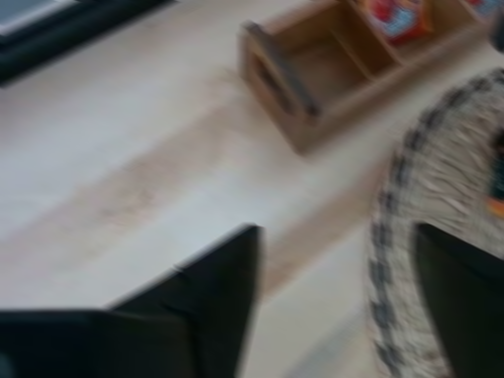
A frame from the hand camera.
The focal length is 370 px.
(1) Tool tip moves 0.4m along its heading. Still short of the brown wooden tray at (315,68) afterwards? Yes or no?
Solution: No.
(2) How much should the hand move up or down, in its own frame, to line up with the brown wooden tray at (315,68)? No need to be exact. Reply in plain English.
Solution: For the arm to point straight at the brown wooden tray at (315,68), its up/down shift in the gripper's own frame is 0.04m up.
